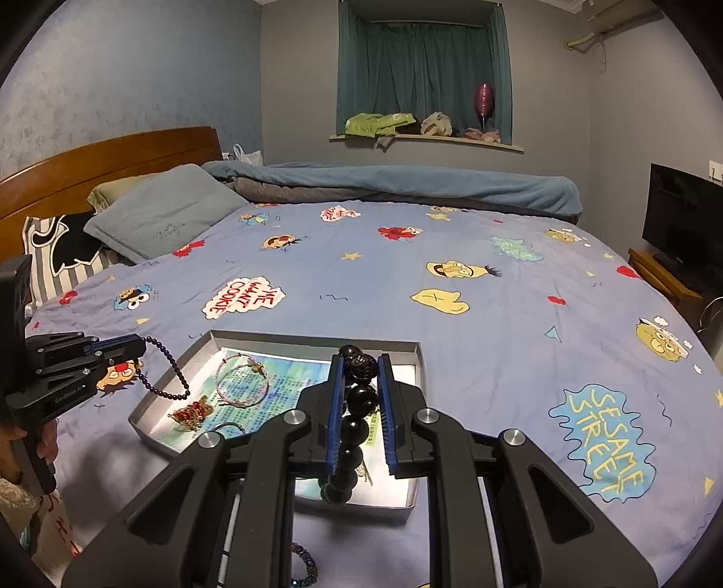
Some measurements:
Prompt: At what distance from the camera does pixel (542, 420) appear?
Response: 22.3 cm

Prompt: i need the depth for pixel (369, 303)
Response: 46.3 cm

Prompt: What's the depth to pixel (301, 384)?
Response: 30.8 cm

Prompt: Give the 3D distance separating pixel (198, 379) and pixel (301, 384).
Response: 14.7 cm

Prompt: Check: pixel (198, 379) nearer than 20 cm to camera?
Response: No

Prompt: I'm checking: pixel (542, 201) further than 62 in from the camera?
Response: No

